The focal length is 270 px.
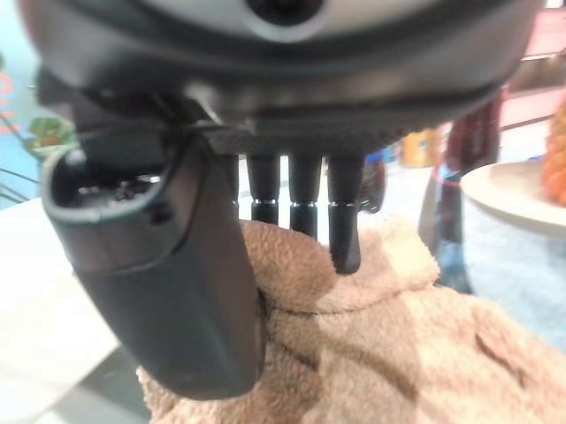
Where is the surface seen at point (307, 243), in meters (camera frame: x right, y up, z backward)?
(0.009, -0.008, -0.092)

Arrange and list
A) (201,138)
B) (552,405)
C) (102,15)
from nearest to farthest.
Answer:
1. (102,15)
2. (201,138)
3. (552,405)

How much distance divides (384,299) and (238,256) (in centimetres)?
6.4

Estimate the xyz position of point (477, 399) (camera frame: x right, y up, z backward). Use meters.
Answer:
(0.065, -0.060, -0.088)

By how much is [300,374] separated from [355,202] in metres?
0.07

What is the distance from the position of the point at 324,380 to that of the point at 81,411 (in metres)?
0.14

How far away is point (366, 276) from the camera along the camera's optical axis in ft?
0.34

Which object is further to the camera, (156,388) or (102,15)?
(156,388)

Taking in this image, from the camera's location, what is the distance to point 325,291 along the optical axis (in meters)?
0.10

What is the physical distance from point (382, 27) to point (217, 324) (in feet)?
0.22

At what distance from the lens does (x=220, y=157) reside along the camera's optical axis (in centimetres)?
7.3

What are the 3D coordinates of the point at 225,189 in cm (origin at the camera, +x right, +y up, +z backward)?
(-1.4, 0.7, -6.6)

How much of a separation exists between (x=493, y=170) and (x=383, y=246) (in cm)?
26.4

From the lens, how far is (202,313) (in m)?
0.06

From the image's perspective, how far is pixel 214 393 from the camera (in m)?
0.08

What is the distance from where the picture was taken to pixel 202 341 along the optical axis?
6.4 cm

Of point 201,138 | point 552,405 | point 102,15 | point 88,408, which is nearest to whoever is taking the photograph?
point 102,15

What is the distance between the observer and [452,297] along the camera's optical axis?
0.347 ft

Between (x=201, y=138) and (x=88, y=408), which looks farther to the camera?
(x=88, y=408)

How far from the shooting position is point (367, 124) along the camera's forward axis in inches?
2.40

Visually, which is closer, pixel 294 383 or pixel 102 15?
pixel 102 15

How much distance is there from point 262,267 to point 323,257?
0.02 metres

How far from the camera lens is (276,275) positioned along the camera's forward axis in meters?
0.09
